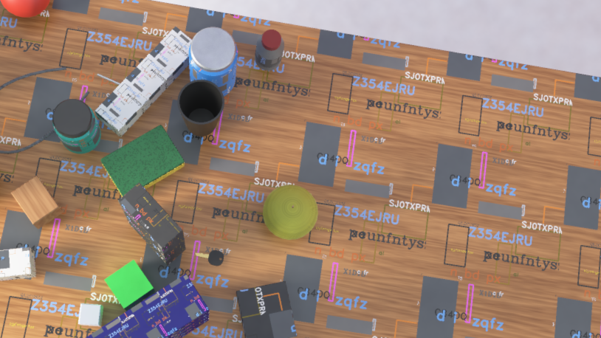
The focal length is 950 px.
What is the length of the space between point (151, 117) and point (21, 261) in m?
0.300

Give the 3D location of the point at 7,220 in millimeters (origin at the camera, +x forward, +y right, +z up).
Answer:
(1437, -446, -78)

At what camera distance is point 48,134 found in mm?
1468

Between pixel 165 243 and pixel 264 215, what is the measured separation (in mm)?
208

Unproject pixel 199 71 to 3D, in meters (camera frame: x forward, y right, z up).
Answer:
(1.392, -0.149, 0.143)

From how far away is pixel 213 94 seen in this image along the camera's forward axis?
143.5 centimetres

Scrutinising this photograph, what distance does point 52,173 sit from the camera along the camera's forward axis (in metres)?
1.460

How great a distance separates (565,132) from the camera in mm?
1557

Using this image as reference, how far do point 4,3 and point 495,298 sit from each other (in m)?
0.892

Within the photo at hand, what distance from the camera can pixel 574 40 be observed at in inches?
91.34

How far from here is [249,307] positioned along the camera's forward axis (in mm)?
1415

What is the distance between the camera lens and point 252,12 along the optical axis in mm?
2255

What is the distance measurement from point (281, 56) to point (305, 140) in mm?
139

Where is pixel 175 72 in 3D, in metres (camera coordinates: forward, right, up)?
(1.483, -0.197, 0.151)

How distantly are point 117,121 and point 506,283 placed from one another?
658 millimetres

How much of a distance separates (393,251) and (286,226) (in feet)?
0.621

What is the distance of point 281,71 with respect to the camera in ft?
5.029

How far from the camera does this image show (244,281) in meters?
1.451
